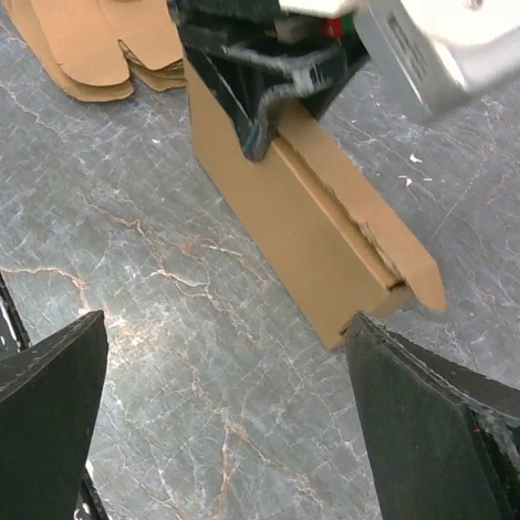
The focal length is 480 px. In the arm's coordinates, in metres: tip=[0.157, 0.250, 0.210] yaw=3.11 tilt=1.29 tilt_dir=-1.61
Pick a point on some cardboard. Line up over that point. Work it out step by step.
Cardboard: pixel (349, 259)
Where the gripper would land: (221, 405)
Error right in the image: about 0.064 m
Error up in the image: about 0.057 m
Image right, in the arm's axes = (cos(yaw), sin(yaw)) = (cos(3.11), sin(3.11)) = (-1.000, 0.032)
Image up, in the arm's axes = (-sin(yaw), cos(yaw)) = (-0.032, -1.000)
Move = error right * image right + error up * image up = 0.064 * (-1.000, 0.032) + 0.057 * (-0.032, -1.000) = (-0.066, -0.055) m
Target = tip + move = (0.157, 0.250) + (-0.066, -0.055) = (0.091, 0.195) m
Length of the move = sqrt((-0.066)^2 + (-0.055)^2) = 0.086 m
Lined up already (within 0.02 m)? 0.086 >= 0.02, so no
